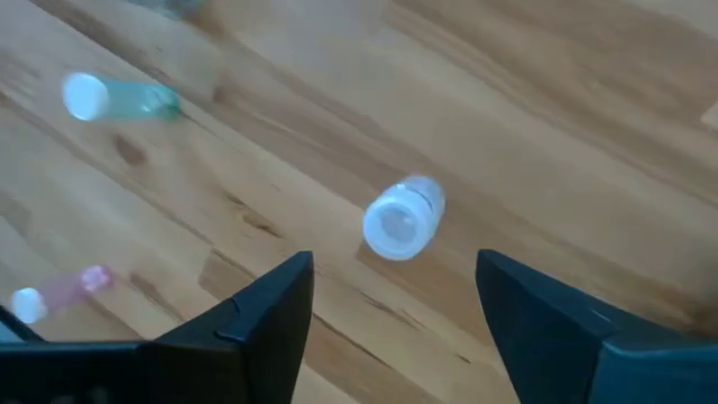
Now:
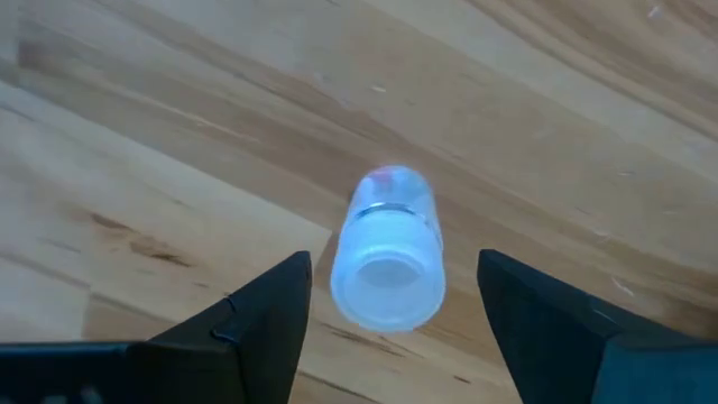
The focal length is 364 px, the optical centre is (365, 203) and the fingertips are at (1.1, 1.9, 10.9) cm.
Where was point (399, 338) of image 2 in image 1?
[413, 310]
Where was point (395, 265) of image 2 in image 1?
[399, 210]
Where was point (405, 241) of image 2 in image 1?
[409, 200]
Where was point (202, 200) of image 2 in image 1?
[294, 189]
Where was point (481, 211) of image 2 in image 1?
[479, 214]
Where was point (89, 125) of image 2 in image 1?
[240, 137]
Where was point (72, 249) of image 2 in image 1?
[207, 216]
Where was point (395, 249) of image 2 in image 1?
[401, 202]
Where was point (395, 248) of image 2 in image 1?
[401, 202]
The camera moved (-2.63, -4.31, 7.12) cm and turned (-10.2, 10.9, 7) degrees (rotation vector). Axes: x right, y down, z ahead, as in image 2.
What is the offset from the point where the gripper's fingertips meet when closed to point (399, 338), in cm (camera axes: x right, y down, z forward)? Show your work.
In image 1: (413, 310)
Lens distortion: small
Corrected for the turn = (413, 310) rotated by (10.2, -10.9, -7) degrees = (351, 240)
Parallax in y = 240 - 338 = -98 px
Pixels from centre = 240 - 203 = 37 px
Depth = (focal length * move down - pixels from centre * move ahead) / parallax = (364 * (-4.31) - 37 * 7.12) / (-98) = (-1568.84 - 263.44) / (-98) = -1832.28 / (-98) = 18.7 cm
Right of the camera = (x - centre x) * depth / focal length = (399 - 365) * 18.7 / 364 = 1.7 cm
Down from the camera = (y - centre y) * depth / focal length = (338 - 203) * 18.7 / 364 = 6.9 cm
Offset = (right, down, depth) - fingertips = (1.7, 6.9, 18.7) - (1.1, 1.9, 10.9) = (0.6, 5.0, 7.8) cm
Between the fingers? no
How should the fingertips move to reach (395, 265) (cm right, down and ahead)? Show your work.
In image 1: (399, 210)
Lens distortion: small
Corrected for the turn = (399, 210) rotated by (10.2, -10.9, -7) degrees = (326, 145)
Parallax in y = 145 - 265 = -120 px
Pixels from centre = 145 - 203 = -58 px
Depth = (focal length * move down - pixels from centre * move ahead) / parallax = (364 * (-4.31) - (-58) * 7.12) / (-120) = (-1568.84 - (-412.96)) / (-120) = -1155.88 / (-120) = 9.6 cm
Right of the camera = (x - centre x) * depth / focal length = (395 - 365) * 9.6 / 364 = 0.8 cm
Down from the camera = (y - centre y) * depth / focal length = (265 - 203) * 9.6 / 364 = 1.6 cm
Offset = (right, down, depth) - fingertips = (0.8, 1.6, 9.6) - (1.1, 1.9, 10.9) = (-0.3, -0.3, -1.3) cm
Between the fingers? yes
